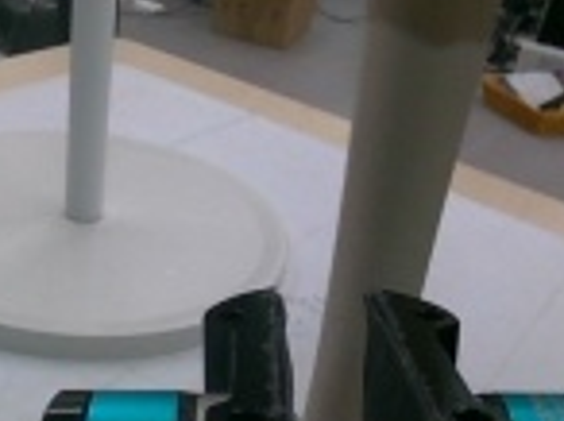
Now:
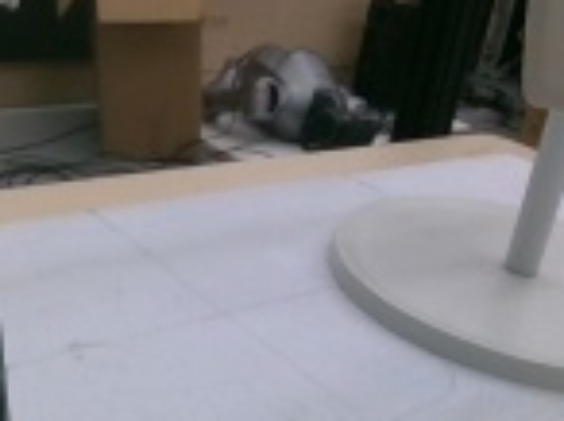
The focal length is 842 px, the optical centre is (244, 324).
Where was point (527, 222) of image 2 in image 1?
[74, 164]
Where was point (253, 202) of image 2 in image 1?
out of view
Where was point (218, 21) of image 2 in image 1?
out of view
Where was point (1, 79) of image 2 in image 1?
out of view
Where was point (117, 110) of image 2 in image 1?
out of view
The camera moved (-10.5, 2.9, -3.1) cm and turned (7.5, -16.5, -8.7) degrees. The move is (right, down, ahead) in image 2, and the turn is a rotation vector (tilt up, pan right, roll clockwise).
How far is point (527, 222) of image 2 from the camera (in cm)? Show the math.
Same point in image 1: (74, 164)
Lens distortion: small
Corrected for the turn = (74, 164) rotated by (-7.5, 16.5, 8.7) degrees = (336, 273)
Parallax in x = 336 - 527 = -191 px
Pixels from centre = 336 - 244 = 92 px
Depth = (focal length * move right - pixels from centre * move ahead) / parallax = (842 * (-10.5) - 92 * (-3.1)) / (-191) = (-8841 - (-285.2)) / (-191) = -8555.8 / (-191) = 44.8 cm
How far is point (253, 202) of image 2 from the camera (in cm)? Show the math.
Same point in image 1: out of view, so can't triangulate
Depth by eye ~ 53.4 cm
